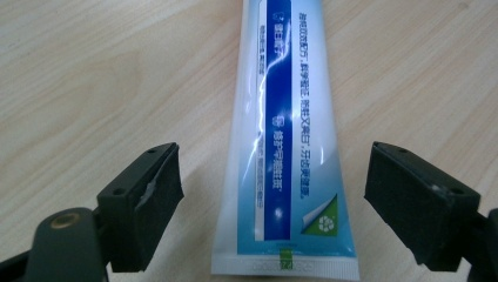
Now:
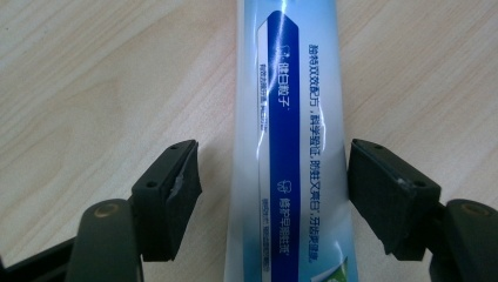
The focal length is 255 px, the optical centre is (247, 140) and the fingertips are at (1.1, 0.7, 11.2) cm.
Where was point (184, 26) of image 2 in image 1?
[200, 17]
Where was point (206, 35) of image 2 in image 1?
[217, 24]
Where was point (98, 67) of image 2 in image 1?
[124, 42]
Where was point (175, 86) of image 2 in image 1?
[188, 59]
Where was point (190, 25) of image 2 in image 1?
[205, 17]
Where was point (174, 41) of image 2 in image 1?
[191, 27]
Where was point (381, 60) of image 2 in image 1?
[361, 49]
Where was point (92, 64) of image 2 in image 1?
[120, 39]
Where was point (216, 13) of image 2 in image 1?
[226, 9]
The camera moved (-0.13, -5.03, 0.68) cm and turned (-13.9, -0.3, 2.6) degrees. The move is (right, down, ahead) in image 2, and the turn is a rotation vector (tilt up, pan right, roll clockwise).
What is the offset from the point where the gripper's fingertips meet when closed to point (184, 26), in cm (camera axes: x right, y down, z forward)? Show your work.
Same point in image 1: (200, 17)
Lens distortion: small
Corrected for the turn = (200, 17) rotated by (13.9, 0.3, -2.6) degrees = (186, -68)
Shift in y = -68 - 26 = -94 px
Pixels from centre = -68 - 140 = -208 px
Depth = (focal length * move down - pixels from centre * move ahead) / shift = (255 * (-5.03) - (-208) * 0.68) / (-94) = (-1282.65 - (-141.44)) / (-94) = -1141.21 / (-94) = 12.1 cm
Right of the camera = (x - centre x) * depth / focal length = (184 - 247) * 12.1 / 255 = -3.0 cm
Down from the camera = (y - centre y) * depth / focal length = (26 - 140) * 12.1 / 255 = -5.4 cm
Offset = (right, down, depth) - fingertips = (-3.0, -5.4, 12.1) - (1.1, 0.7, 11.2) = (-4.1, -6.1, 0.9) cm
Would closing now pinch that exact spot? no
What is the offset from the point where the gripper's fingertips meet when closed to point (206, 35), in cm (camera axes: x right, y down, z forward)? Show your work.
Same point in image 1: (217, 24)
Lens distortion: small
Corrected for the turn = (217, 24) rotated by (13.9, 0.3, -2.6) degrees = (206, -60)
Shift in y = -60 - 35 = -95 px
Pixels from centre = -60 - 140 = -200 px
Depth = (focal length * move down - pixels from centre * move ahead) / shift = (255 * (-5.03) - (-200) * 0.68) / (-95) = (-1282.65 - (-136)) / (-95) = -1146.65 / (-95) = 12.1 cm
Right of the camera = (x - centre x) * depth / focal length = (206 - 247) * 12.1 / 255 = -1.9 cm
Down from the camera = (y - centre y) * depth / focal length = (35 - 140) * 12.1 / 255 = -5.0 cm
Offset = (right, down, depth) - fingertips = (-1.9, -5.0, 12.1) - (1.1, 0.7, 11.2) = (-3.0, -5.7, 0.9) cm
Would closing now pinch that exact spot? no
